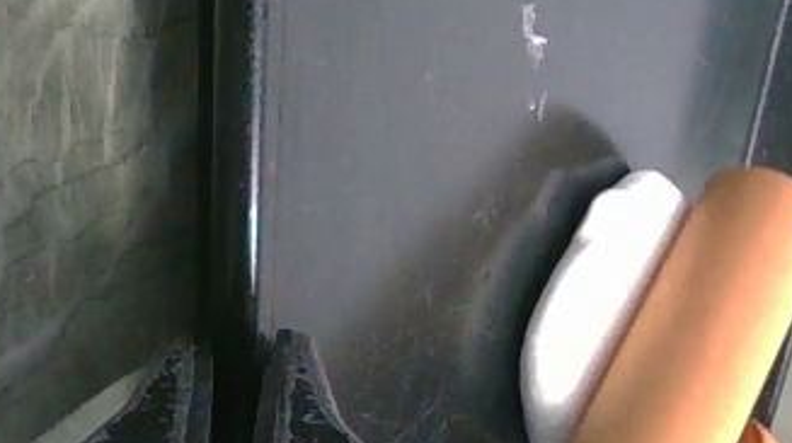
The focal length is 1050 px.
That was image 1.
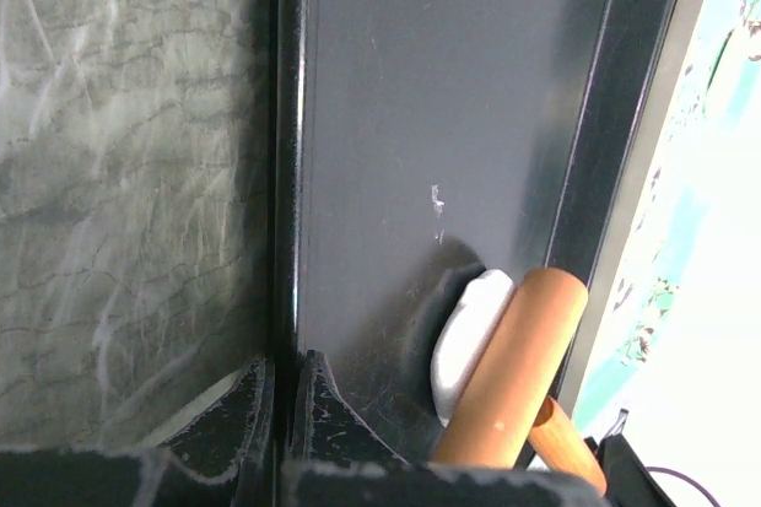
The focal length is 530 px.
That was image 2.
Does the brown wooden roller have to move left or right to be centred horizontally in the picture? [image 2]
left
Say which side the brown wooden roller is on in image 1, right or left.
right
